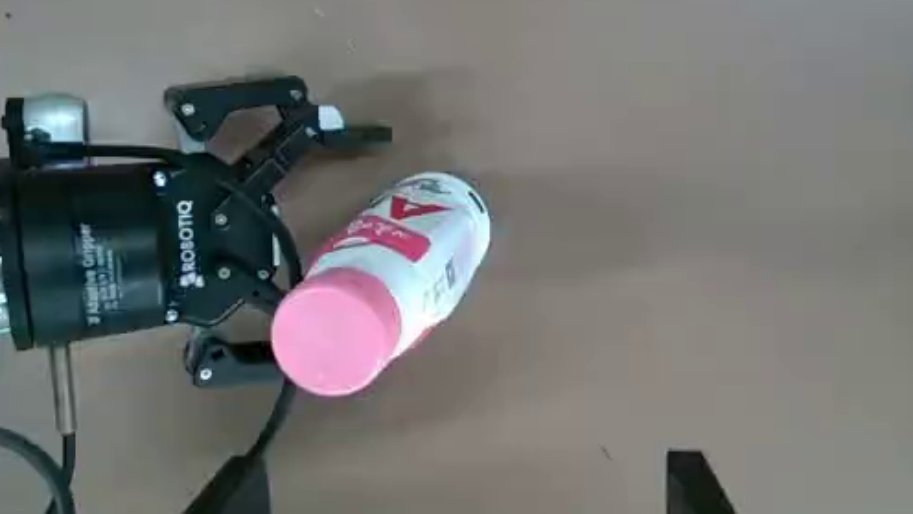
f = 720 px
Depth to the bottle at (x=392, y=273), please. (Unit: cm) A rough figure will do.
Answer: roughly 24cm
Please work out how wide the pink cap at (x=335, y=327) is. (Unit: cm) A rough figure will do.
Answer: roughly 4cm
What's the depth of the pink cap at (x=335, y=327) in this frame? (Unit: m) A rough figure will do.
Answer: roughly 0.22m
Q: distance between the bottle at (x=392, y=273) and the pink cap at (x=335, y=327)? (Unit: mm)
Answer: roughly 31mm
